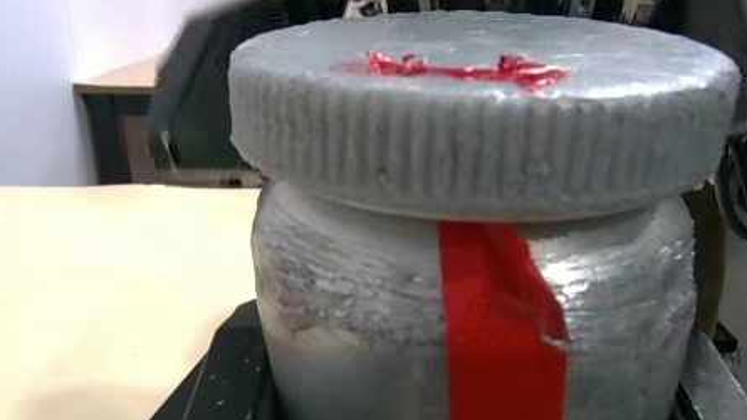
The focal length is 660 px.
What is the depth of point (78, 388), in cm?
33.6
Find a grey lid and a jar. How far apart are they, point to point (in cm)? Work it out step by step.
Grey lid: pixel (625, 131), depth ≈ 5.4 cm
Jar: pixel (393, 157), depth ≈ 5.4 cm
Gap across the image ≈ 1.9 cm
Depth gap = 5.4 − 5.4 = 0.0 cm
Straight-line distance = √(gap across the image² + depth gap²) = √(1.9² + 0.0²) = 1.9 cm
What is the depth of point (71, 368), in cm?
35.3
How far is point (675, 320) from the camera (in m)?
0.061
